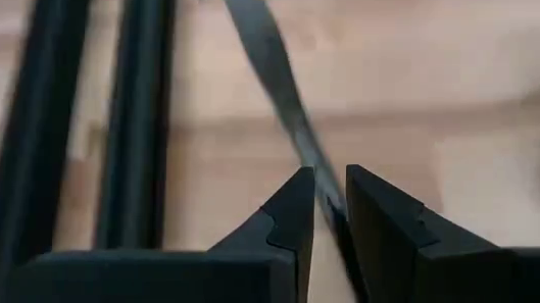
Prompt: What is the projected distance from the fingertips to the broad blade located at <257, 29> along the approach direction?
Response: Looks like 8.0 cm.

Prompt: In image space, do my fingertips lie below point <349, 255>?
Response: No.

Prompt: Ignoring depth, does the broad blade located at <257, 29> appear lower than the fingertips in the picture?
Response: No.

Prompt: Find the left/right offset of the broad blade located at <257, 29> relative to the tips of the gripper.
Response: My estimate is 3.2 cm to the left.

